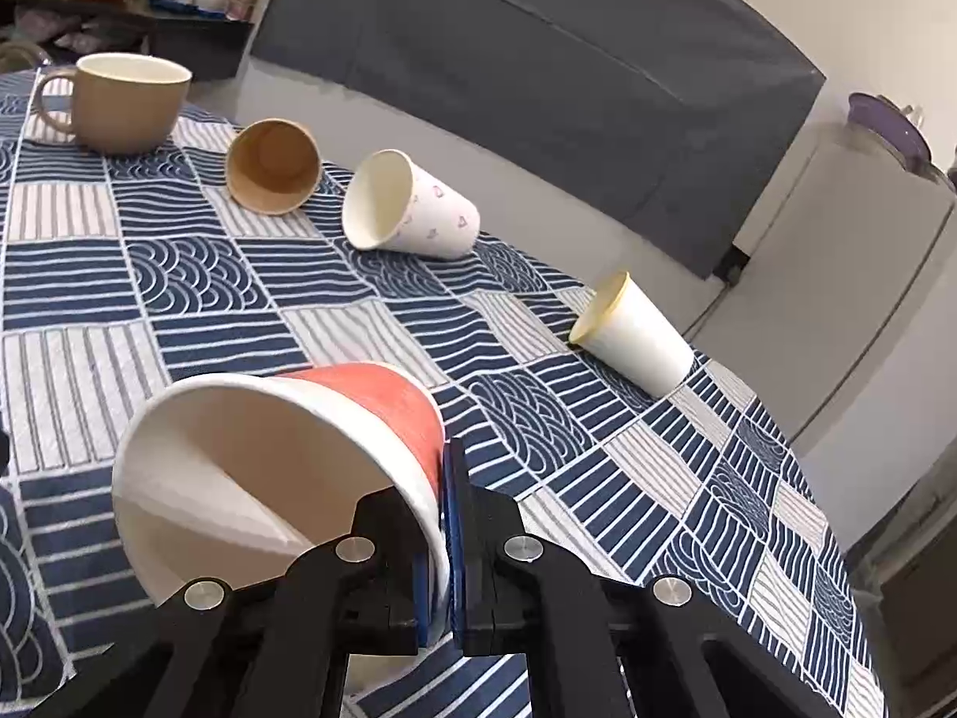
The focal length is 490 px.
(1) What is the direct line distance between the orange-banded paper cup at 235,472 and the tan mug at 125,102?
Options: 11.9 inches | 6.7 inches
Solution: 11.9 inches
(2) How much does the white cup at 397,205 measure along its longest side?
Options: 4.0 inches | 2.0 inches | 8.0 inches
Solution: 4.0 inches
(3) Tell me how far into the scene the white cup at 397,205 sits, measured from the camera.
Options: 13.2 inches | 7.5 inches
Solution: 13.2 inches
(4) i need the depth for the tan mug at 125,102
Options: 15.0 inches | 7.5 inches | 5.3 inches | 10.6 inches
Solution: 10.6 inches
